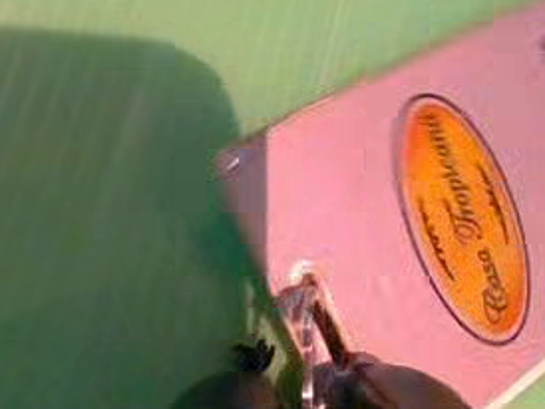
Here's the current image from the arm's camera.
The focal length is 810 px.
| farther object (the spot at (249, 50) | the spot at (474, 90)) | the spot at (474, 90) |
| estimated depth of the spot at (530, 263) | 5.4 inches |
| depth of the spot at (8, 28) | 4.1 inches |
